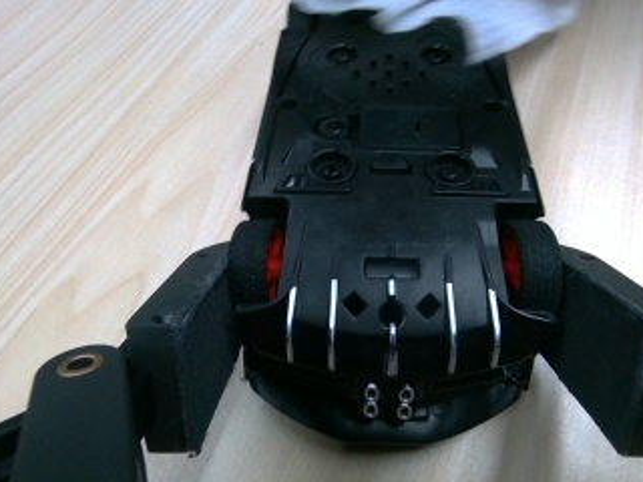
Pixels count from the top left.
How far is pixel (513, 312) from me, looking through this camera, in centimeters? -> It's roughly 7.3 cm from the lens.
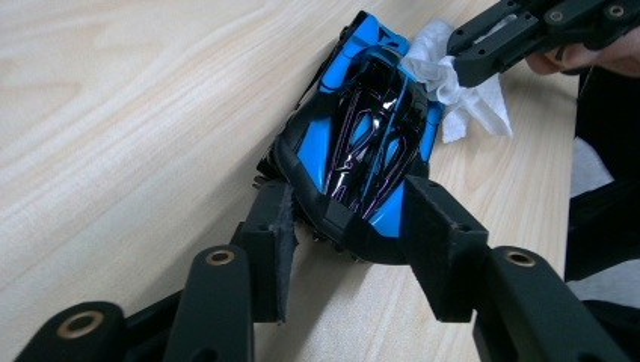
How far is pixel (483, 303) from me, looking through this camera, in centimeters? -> It's roughly 6.8 cm from the lens.
